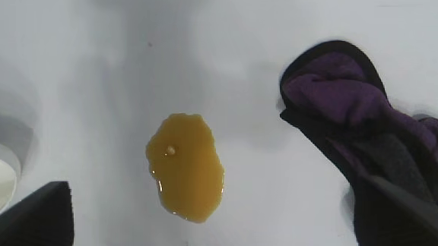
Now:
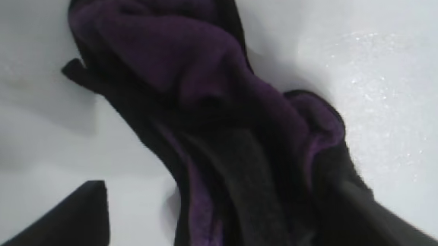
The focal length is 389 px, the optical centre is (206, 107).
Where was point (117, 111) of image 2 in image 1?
[309, 139]
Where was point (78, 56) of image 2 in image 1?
[287, 108]
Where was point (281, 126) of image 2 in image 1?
[416, 135]
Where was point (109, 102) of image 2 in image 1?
[303, 135]
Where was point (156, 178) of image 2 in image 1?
[335, 182]
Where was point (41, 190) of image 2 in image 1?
[263, 191]
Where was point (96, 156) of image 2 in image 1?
[296, 168]
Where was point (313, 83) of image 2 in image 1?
[436, 113]
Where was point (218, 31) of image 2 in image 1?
[369, 85]
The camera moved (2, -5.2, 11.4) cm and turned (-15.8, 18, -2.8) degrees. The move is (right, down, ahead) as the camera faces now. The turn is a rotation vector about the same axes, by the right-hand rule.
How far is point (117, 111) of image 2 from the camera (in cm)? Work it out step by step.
In image 1: (309, 139)
Lens distortion: small
With the camera's turn undone = (309, 139) rotated by (15.8, -18, 2.8) degrees = (185, 33)
Shift in y = 33 − 111 = -78 px
Pixels from centre = 33 − 107 = -74 px
Depth = (focal length × move down − pixels from centre × move ahead) / shift = (389 × (-5.2) − (-74) × 11.4) / (-78) = (-2022.8 − (-843.6)) / (-78) = -1179.2 / (-78) = 15.1 cm
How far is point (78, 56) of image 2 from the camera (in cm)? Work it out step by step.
In image 1: (287, 108)
Lens distortion: small
With the camera's turn undone = (287, 108) rotated by (15.8, -18, 2.8) degrees = (166, -1)
Shift in x = 166 − 78 = 88 px
Pixels from centre = 166 − 206 = -40 px
Depth = (focal length × move right − pixels from centre × move ahead) / shift = (389 × 2 − (-40) × 11.4) / 88 = (778 − (-456)) / 88 = 1234 / 88 = 14.0 cm
